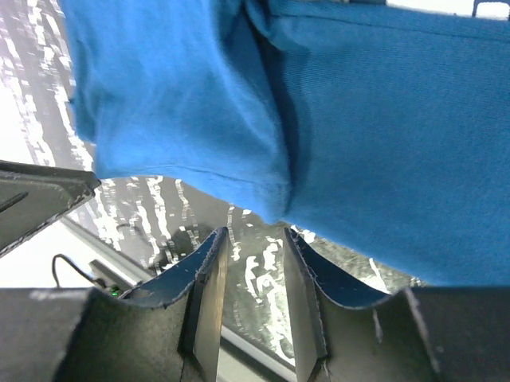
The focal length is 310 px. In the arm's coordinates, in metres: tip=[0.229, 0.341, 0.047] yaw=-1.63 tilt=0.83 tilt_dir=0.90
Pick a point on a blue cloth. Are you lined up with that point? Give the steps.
Blue cloth: at (351, 122)
Going straight down, the gripper lands at: (288, 214)
Error right in the picture ~ 0.029 m
Error up in the picture ~ 0.053 m
Picture right, in the arm's axes = (cos(yaw), sin(yaw)) = (cos(-1.63), sin(-1.63)) = (-0.059, -0.998)
Picture up, in the arm's axes = (-sin(yaw), cos(yaw)) = (0.998, -0.059)
Move = error right * picture right + error up * picture up = 0.029 * (-0.059, -0.998) + 0.053 * (0.998, -0.059) = (0.051, -0.032) m
Goal = tip + move = (0.229, 0.341) + (0.051, -0.032) = (0.280, 0.309) m
Length of the move = sqrt(0.051**2 + (-0.032)**2) = 0.060 m
Lined up (within 0.02 m)? 0.060 >= 0.02, so no
